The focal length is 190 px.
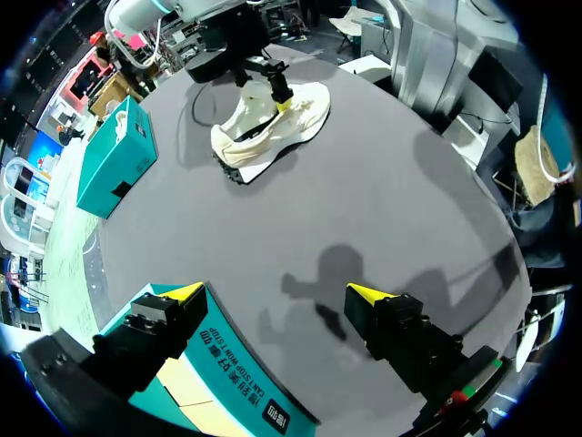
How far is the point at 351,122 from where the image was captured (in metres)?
0.370

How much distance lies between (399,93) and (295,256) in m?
0.780

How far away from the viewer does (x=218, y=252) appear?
339 mm

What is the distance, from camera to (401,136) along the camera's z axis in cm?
33.8

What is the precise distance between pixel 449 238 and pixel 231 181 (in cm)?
45.0

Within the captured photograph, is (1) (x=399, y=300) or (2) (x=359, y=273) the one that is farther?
(2) (x=359, y=273)

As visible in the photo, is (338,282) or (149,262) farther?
(149,262)

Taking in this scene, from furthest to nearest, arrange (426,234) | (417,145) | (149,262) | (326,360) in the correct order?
(149,262) → (417,145) → (426,234) → (326,360)

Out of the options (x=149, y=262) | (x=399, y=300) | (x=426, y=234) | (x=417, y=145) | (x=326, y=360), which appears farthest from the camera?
(x=149, y=262)

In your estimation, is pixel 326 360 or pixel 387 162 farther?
pixel 387 162

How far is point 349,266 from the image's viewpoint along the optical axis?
0.955 ft

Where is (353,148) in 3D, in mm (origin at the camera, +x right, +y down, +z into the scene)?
(137, -138, 350)

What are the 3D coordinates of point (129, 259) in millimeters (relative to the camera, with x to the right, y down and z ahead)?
(-412, 109, 380)

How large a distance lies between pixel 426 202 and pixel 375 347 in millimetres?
328

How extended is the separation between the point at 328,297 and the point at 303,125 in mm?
312

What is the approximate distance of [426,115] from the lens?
56.7 centimetres

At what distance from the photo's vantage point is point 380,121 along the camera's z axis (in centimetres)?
35.8

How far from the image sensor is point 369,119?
0.363m

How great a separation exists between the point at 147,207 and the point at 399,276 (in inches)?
22.95

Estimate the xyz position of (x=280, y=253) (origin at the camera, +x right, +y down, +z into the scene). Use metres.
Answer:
(-0.007, 0.060, 0.318)

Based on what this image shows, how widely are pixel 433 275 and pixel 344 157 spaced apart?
0.914ft

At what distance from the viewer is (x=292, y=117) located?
0.320m

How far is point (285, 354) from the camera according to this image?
26.4 cm
